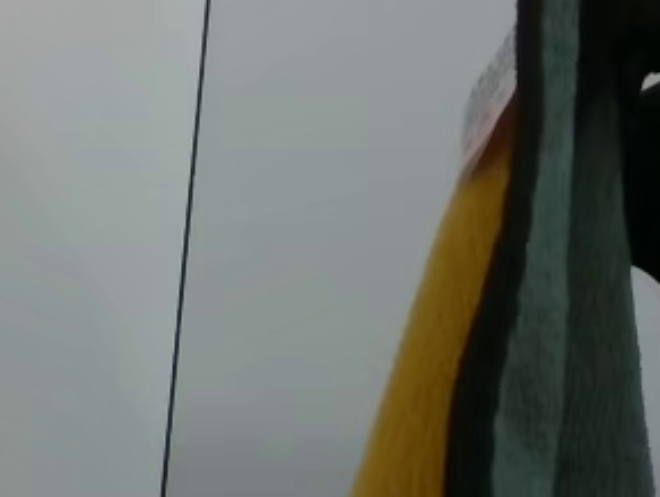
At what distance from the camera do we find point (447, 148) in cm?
90.4

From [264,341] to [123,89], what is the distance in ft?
0.606

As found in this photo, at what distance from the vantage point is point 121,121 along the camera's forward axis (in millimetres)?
846

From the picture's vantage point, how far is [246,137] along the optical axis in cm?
94.0

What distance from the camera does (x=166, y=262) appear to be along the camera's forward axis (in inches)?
35.45

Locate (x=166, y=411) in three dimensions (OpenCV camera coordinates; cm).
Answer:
(-10.6, 10.6, 89.2)

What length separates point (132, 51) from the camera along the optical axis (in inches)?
33.96

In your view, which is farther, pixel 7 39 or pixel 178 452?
pixel 178 452

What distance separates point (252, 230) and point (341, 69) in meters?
0.123

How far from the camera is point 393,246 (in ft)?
2.935

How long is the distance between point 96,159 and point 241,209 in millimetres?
140

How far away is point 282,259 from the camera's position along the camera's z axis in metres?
0.910

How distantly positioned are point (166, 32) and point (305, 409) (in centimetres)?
26.2

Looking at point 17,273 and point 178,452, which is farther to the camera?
point 178,452

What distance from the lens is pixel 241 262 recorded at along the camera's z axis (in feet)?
3.002

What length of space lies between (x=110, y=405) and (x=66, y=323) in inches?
2.80

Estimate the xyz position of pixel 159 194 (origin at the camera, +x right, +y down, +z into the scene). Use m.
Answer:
(-0.110, -0.036, 0.893)

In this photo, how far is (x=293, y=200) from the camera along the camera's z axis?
91.9 cm

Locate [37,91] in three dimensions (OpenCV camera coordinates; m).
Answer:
(-0.159, -0.085, 0.750)

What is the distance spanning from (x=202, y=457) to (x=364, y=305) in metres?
0.143
